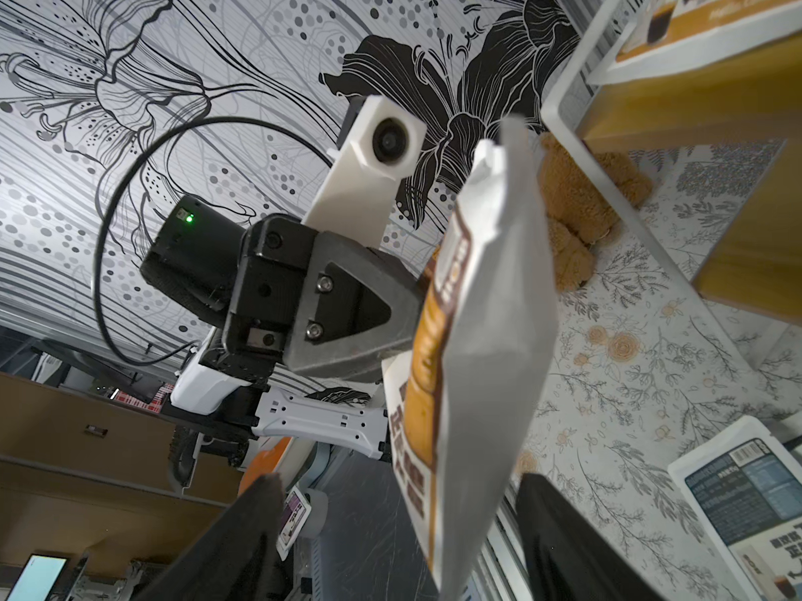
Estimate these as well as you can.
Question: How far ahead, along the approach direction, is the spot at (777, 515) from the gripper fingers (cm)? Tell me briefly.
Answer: The spot at (777, 515) is 11.0 cm ahead.

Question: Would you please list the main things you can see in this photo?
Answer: I can see a robot arm with a gripper and a camera, a white and orange package, a shelf, a brown plush toy, a white container with a dark label, and a lit screen.

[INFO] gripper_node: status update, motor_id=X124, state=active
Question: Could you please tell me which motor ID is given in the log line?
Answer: The motor ID given in the log line is X124.

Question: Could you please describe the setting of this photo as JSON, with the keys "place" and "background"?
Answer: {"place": "indoors", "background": "patterned walls with floral and striped designs"}

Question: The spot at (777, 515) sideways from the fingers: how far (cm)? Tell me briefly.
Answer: Should be 30.3 cm right.

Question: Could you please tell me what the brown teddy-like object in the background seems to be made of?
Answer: It seems to be made of soft, fluffy plush fabric.

